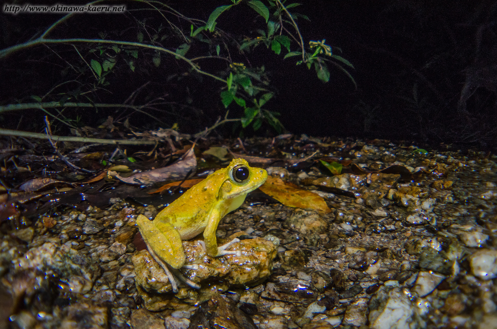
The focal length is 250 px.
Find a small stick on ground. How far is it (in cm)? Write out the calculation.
Location: (59, 153)
Edges: (44, 117), (83, 172)
Size in the image = √((83 − 44)² + (172 − 117)²) = 67 px
Physical size ≈ 5.7 cm
Distance = focal length × physical size / size in the image = 250 × 5.7 / 67 = 21.3 cm
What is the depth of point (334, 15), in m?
0.203
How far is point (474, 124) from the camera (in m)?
0.181
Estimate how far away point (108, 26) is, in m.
0.197
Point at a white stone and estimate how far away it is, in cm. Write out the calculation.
Location: (391, 309)
Edges: (369, 323), (410, 297)
Size in the image = √((410 − 369)² + (323 − 297)²) = 49 px
Physical size ≈ 2.0 cm
Distance = focal length × physical size / size in the image = 250 × 2.0 / 49 = 10.2 cm
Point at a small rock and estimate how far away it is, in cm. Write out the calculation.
Location: (427, 283)
Edges: (414, 291), (443, 275)
Size in the image = √((443 − 414)² + (291 − 275)²) = 33 px
Physical size ≈ 1.4 cm
Distance = focal length × physical size / size in the image = 250 × 1.4 / 33 = 10.6 cm
